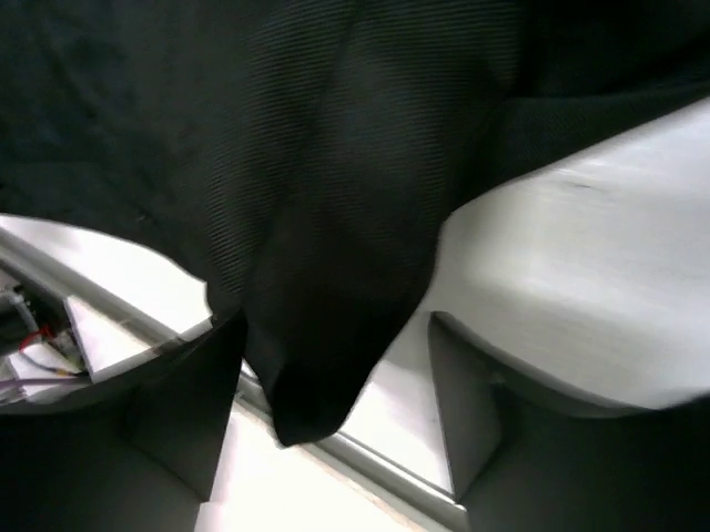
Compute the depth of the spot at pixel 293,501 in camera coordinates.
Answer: 12.1 inches
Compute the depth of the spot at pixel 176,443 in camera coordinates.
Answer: 3.6 inches
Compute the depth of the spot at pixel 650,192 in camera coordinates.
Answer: 4.4 inches
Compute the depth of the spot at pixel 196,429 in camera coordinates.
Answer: 4.1 inches
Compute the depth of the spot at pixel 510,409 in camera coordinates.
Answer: 2.9 inches
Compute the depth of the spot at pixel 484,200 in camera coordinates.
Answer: 5.4 inches
